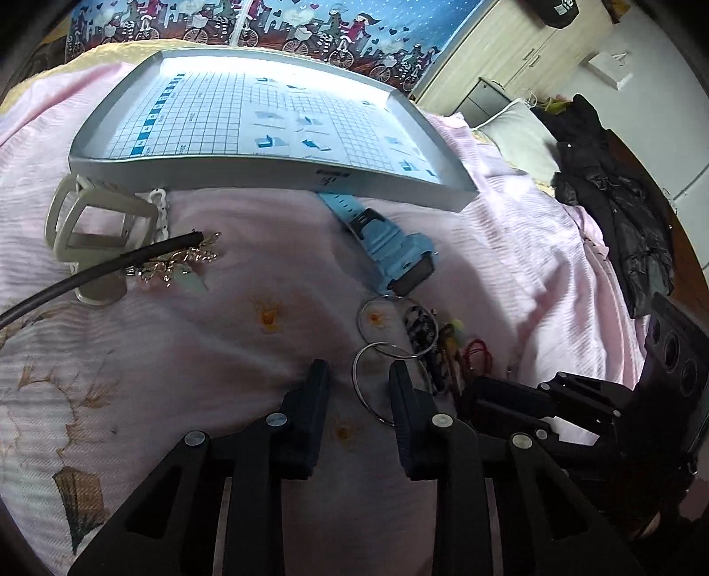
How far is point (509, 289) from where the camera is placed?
0.769ft

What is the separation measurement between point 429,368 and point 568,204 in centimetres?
80.9

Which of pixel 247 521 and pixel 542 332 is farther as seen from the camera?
pixel 542 332

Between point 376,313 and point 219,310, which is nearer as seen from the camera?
point 219,310

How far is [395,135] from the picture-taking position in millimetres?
293

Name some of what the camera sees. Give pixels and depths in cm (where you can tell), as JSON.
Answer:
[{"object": "white watch band", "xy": [89, 212]}, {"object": "black hair stick", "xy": [89, 270]}, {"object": "blue watch", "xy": [390, 247], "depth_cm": 14.7}, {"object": "grey tray", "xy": [265, 177], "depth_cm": 15.3}, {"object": "pillow", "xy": [518, 132], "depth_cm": 66.2}, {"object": "small gold trinket", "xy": [177, 262], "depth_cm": 10.8}]

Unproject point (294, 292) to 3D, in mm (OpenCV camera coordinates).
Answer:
(-29, -3, 128)

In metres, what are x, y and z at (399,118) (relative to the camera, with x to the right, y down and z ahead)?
(0.062, -0.258, 0.325)

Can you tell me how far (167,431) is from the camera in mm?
70

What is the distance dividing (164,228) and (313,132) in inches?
6.66

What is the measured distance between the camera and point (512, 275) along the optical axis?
0.252m

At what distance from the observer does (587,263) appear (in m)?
0.368

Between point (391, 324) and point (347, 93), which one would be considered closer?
point (391, 324)

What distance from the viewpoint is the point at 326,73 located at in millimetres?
276

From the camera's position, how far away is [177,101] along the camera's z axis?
16.3 centimetres

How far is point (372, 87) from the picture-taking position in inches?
12.31

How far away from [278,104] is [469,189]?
8.67 inches

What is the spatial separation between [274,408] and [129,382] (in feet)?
0.193
